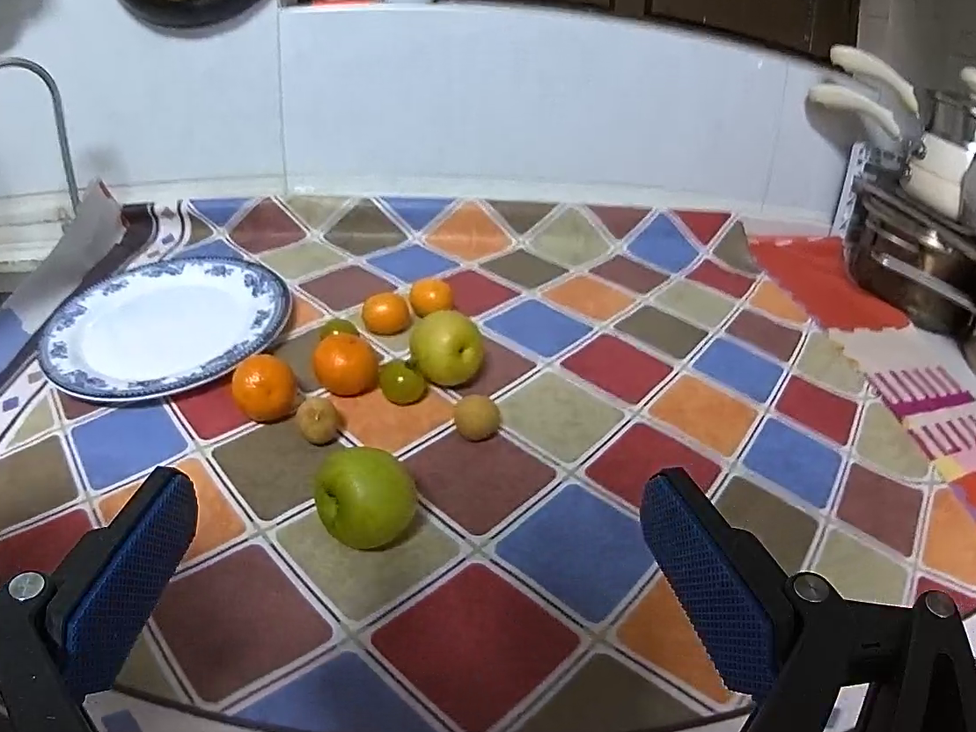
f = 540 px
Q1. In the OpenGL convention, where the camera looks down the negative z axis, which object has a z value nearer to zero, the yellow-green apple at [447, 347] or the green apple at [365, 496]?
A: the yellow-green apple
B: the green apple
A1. B

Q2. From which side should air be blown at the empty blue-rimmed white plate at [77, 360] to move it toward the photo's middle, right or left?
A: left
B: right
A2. A

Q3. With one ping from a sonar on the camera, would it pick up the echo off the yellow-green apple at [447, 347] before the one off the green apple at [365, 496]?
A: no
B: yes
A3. A

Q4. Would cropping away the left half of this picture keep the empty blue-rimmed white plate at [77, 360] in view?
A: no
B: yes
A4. A

